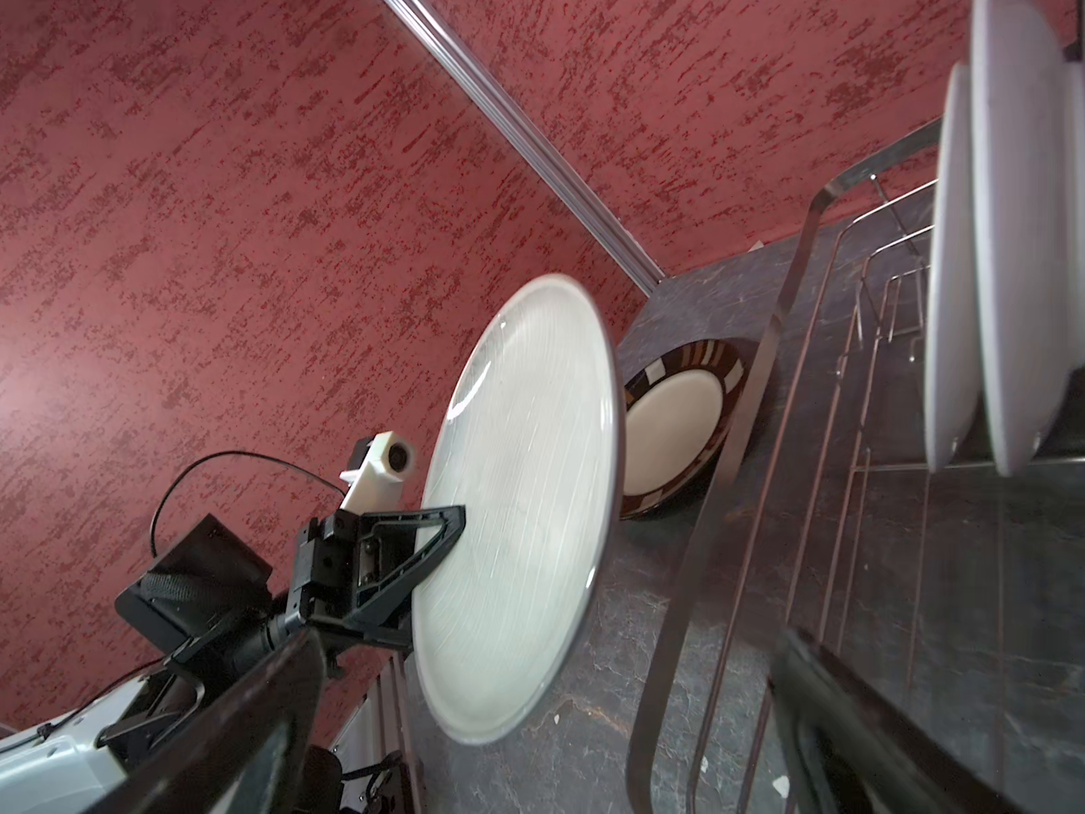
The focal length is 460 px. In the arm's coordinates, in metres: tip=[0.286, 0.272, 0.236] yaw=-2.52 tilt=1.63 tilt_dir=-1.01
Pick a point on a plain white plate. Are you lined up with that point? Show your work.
Plain white plate: pixel (1020, 74)
Going straight down, the gripper lands: below the picture
Gap right in the picture ≈ 0.189 m
Gap up in the picture ≈ 0.096 m
Picture right, in the arm's axes = (cos(yaw), sin(yaw)) = (cos(-2.52), sin(-2.52)) = (-0.813, -0.582)
Picture up, in the arm's axes = (-sin(yaw), cos(yaw)) = (0.582, -0.813)
Move = gap right × picture right + gap up × picture up = 0.189 × (-0.813, -0.582) + 0.096 × (0.582, -0.813) = (-0.098, -0.188) m
Target = tip + move = (0.286, 0.272) + (-0.098, -0.188) = (0.188, 0.084) m
Length of the move = √((-0.098)² + (-0.188)²) = 0.212 m
Lined up (within 0.02 m)? 0.212 ≥ 0.02, so no
